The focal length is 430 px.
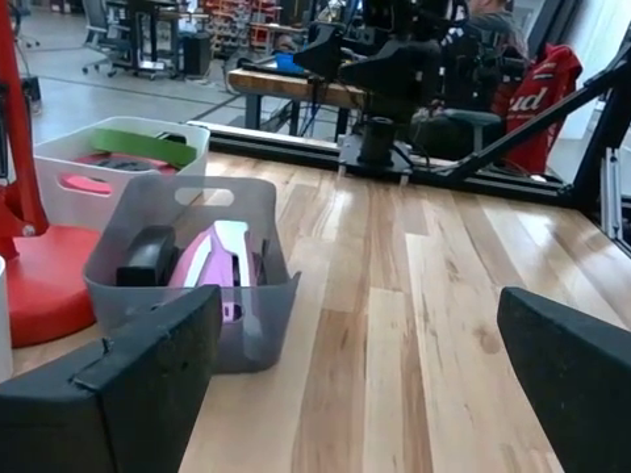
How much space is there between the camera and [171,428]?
7.9 centimetres

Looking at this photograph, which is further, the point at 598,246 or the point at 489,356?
the point at 598,246

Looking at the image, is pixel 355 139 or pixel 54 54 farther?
pixel 54 54

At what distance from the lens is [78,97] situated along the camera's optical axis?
12.040 feet

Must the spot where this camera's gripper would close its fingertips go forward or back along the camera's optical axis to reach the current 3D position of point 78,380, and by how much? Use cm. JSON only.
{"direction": "back", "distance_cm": 4.7}

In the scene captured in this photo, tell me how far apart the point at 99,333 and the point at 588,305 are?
1.562ft

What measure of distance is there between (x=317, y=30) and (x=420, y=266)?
12.12 inches

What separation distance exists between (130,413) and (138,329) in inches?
0.75

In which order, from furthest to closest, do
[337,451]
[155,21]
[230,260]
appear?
[155,21], [230,260], [337,451]

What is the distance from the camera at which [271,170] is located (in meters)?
0.711

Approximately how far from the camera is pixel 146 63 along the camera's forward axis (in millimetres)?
4534

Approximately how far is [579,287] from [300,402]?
0.371 metres

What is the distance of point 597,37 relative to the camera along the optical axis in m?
3.482

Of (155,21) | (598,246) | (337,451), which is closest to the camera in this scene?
(337,451)

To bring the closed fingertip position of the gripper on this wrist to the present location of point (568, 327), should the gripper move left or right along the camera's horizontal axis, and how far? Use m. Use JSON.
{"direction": "right", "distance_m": 0.036}

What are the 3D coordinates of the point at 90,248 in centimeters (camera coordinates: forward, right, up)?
(39.2, -20.5, -1.1)

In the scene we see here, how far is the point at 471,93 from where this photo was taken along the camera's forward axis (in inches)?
65.43

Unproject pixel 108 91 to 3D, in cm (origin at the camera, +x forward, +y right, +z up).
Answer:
(396.0, -190.3, 133.7)

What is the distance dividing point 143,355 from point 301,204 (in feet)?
1.761

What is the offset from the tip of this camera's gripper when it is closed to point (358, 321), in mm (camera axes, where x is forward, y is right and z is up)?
(276, 26, -57)

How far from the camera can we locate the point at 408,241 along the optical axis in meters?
0.538

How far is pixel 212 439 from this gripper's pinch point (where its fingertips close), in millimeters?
204

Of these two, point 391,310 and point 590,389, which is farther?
point 391,310

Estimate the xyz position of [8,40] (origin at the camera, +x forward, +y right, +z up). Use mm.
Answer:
(281, -199, 128)

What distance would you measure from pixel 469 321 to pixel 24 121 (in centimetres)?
40.2

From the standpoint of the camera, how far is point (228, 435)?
0.268 m

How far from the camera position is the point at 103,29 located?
14.824ft
